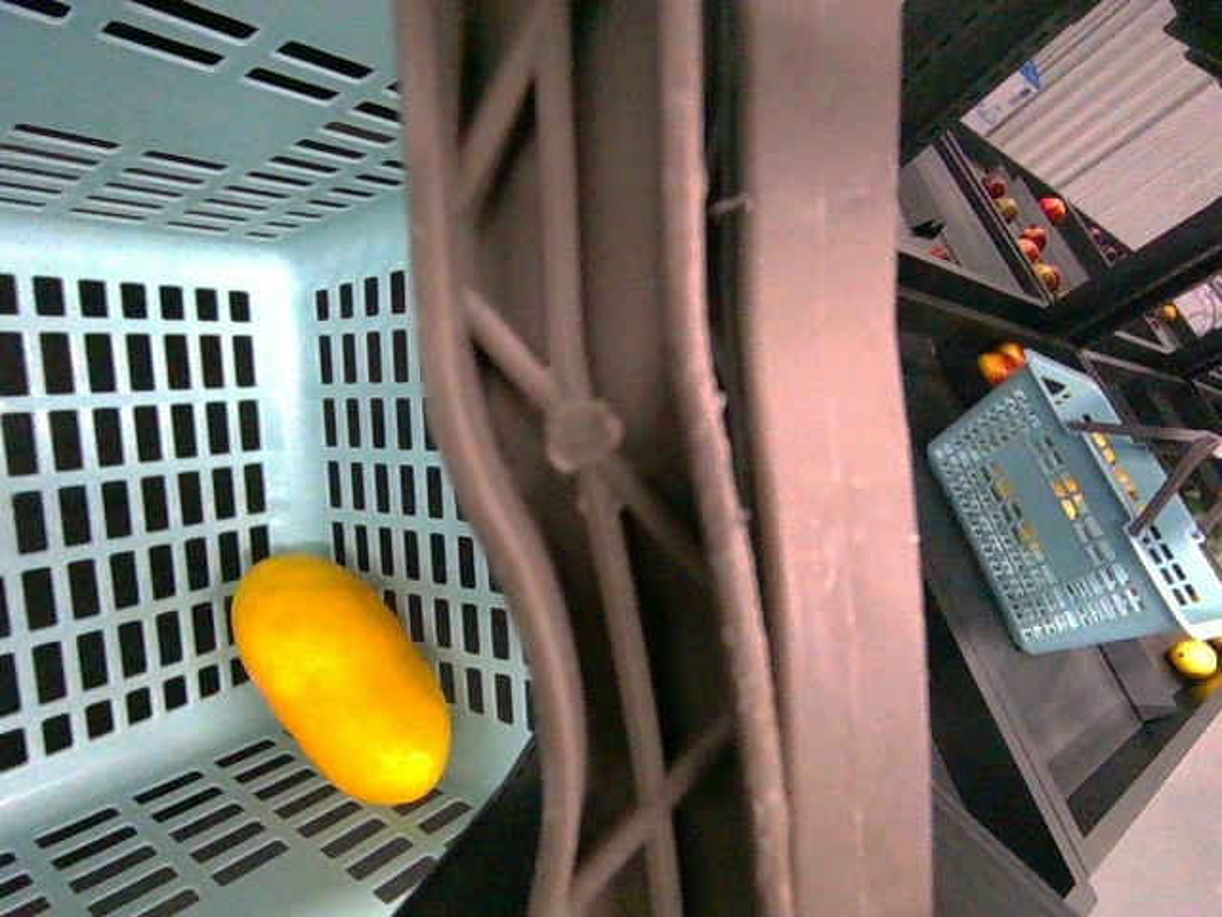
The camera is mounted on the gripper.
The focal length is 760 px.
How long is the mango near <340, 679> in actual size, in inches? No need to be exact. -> 4 inches
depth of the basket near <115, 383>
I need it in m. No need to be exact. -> 0.28 meters
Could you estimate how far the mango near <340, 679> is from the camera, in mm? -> 272 millimeters
